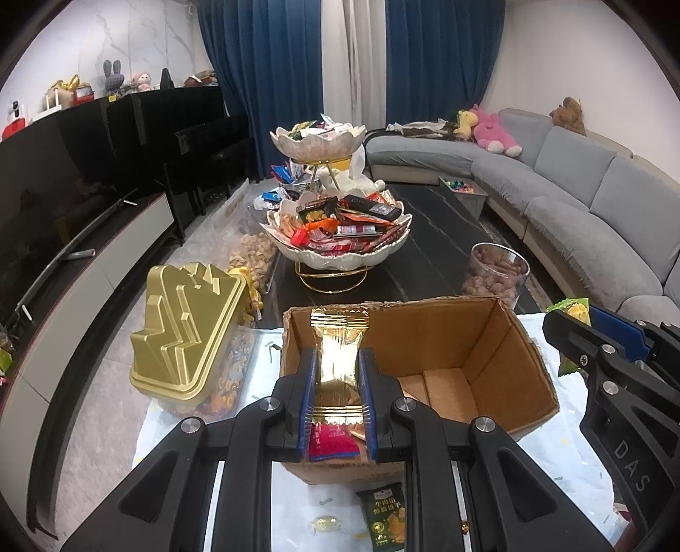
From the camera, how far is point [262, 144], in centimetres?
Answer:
219.9 cm.
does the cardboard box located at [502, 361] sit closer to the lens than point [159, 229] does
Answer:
Yep.
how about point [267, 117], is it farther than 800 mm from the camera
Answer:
Yep.
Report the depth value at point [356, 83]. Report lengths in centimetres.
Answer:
182.1 cm.
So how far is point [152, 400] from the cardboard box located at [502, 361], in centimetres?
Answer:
49.3 cm.
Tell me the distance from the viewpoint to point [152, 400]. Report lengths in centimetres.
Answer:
31.0 cm.
